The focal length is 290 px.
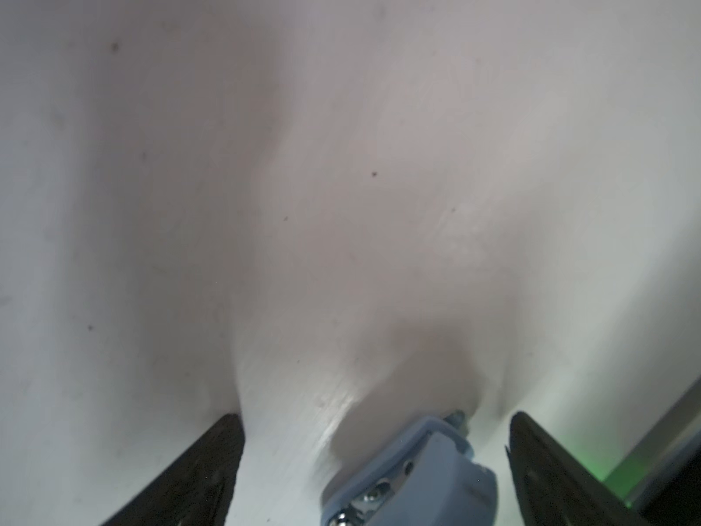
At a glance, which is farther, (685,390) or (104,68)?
(685,390)

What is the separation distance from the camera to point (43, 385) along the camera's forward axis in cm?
9.7

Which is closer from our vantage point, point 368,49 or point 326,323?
point 368,49

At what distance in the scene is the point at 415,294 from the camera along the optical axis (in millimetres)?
88

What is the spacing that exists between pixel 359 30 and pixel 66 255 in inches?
3.69

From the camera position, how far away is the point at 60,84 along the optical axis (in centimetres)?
7.5

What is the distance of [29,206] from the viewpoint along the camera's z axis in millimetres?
83

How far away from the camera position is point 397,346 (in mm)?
92

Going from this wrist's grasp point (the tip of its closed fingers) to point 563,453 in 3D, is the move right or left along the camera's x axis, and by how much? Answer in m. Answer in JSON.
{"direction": "right", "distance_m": 0.048}

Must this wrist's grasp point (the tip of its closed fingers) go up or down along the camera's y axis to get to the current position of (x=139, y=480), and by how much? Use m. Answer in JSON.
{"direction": "down", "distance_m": 0.019}

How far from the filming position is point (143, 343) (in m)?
0.09

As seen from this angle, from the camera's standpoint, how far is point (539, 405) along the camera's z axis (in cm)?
9.8

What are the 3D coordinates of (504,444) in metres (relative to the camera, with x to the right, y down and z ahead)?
(0.056, 0.061, 0.102)

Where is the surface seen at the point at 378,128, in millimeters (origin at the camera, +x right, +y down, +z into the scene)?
(7, -32, 75)

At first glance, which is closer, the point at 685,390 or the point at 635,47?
the point at 635,47

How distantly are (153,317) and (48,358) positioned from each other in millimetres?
33

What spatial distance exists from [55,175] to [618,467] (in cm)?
20.0

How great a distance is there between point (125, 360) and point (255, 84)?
0.08m

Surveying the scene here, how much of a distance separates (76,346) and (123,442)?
33 millimetres

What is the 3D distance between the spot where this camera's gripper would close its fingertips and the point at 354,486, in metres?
0.02

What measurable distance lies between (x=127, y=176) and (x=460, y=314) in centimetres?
9.8

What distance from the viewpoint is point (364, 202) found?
80 millimetres

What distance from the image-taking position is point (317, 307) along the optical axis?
0.293 feet

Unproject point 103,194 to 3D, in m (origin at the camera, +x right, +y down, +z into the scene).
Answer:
(-0.063, -0.016, 0.082)

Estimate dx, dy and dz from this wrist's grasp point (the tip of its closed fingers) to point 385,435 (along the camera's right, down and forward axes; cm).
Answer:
(0.5, 0.6, 0.6)
